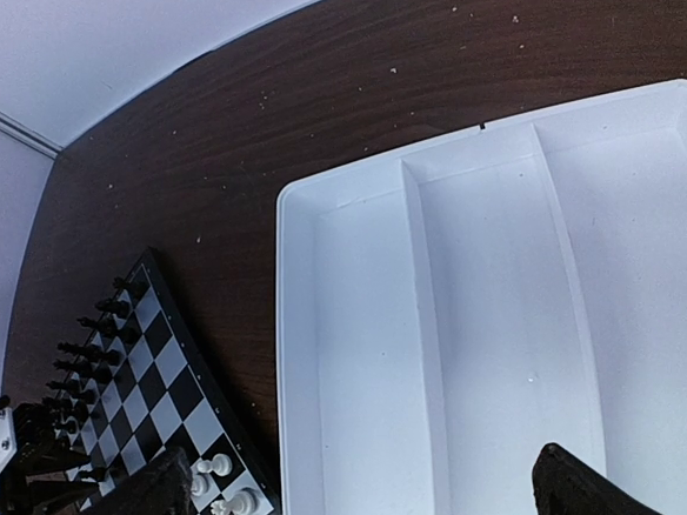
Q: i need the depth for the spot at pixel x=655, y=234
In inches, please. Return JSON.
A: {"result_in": 6.8}
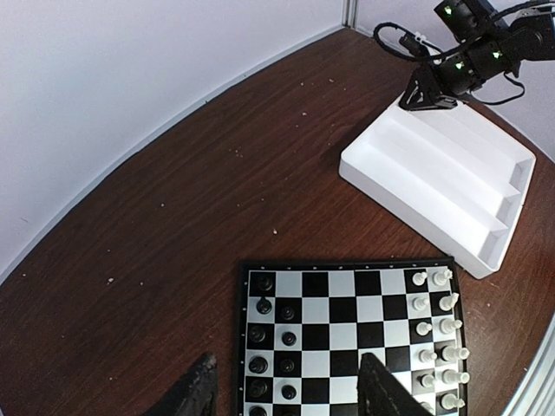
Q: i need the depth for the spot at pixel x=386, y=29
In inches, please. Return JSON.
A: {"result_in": 24.3}
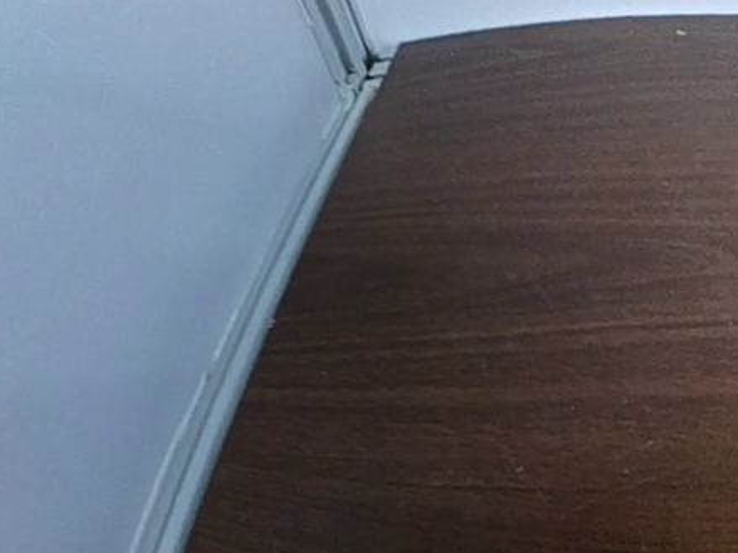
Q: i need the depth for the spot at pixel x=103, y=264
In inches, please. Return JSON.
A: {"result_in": 8.8}
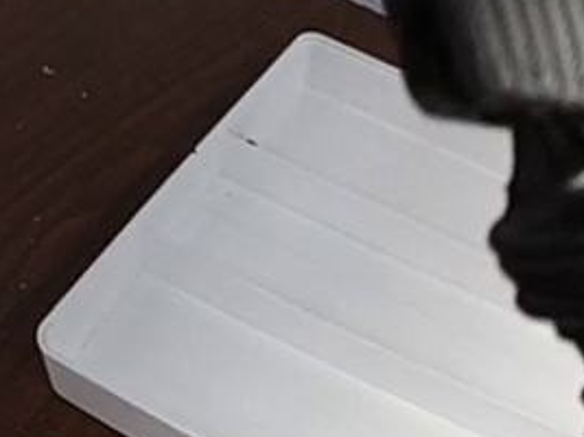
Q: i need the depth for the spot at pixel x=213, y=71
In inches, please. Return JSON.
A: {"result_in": 19.2}
